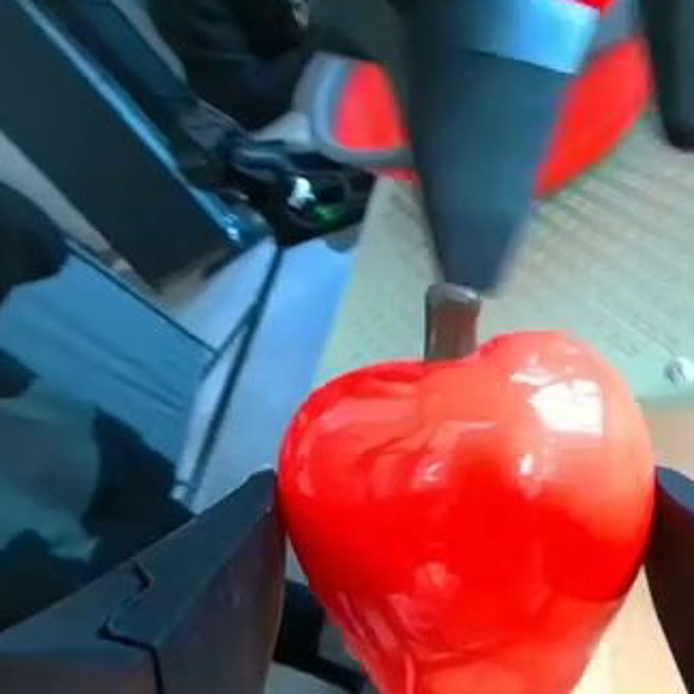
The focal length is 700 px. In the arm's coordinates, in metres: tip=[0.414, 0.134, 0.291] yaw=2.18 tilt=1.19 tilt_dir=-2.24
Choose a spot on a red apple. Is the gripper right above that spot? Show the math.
Red apple: at (463, 517)
Where the gripper would land: (474, 494)
Error right in the image ≈ 0.008 m
Error up in the image ≈ -0.017 m
Image right, in the arm's axes = (cos(yaw), sin(yaw)) = (cos(2.18), sin(2.18)) = (-0.572, 0.820)
Image up, in the arm's axes = (-sin(yaw), cos(yaw)) = (-0.820, -0.572)
Move = error right · image right + error up · image up = 0.008 · (-0.572, 0.820) + (-0.017) · (-0.820, -0.572) = (0.009, 0.016) m
New position = tip + move = (0.414, 0.134) + (0.009, 0.016) = (0.423, 0.150) m
Length of the move = √(0.009² + 0.016²) = 0.018 m
Lined up (within 0.02 m)? 0.018 < 0.02, so yes
